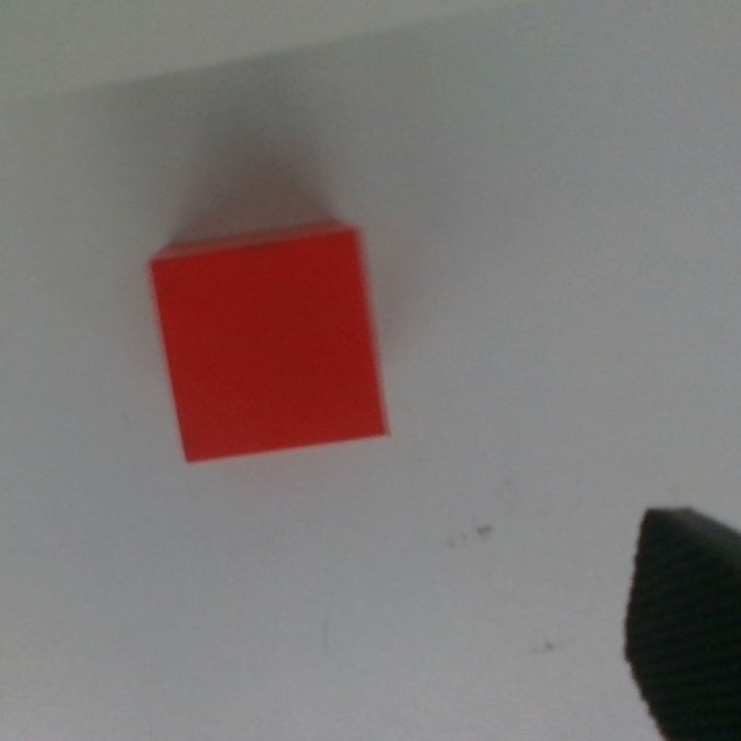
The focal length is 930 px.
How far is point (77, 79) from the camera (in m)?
0.25
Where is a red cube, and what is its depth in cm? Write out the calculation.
Position in the image: (266, 322)
Edges: (253, 234), (283, 446)
Size in the image = √((283 - 253)² + (446 - 234)²) = 214 px
Physical size ≈ 5.0 cm
Depth = focal length · physical size / size in the image = 930 · 5.0 / 214 = 21.7 cm
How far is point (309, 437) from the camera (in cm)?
21.7
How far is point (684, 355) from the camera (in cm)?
25.9
